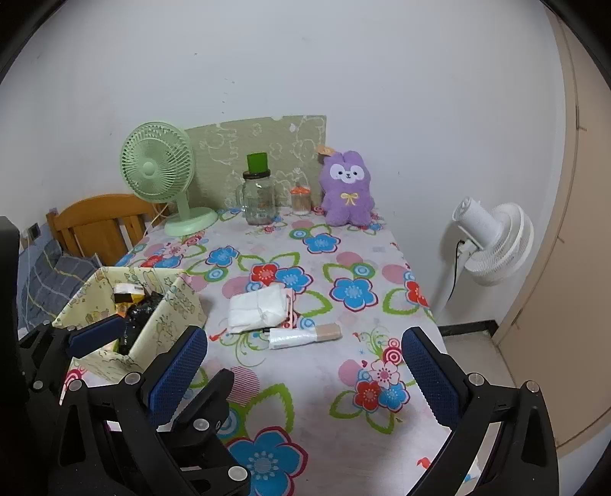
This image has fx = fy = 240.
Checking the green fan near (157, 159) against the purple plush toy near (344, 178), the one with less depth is the green fan.
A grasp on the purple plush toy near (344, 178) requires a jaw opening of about 118 mm.
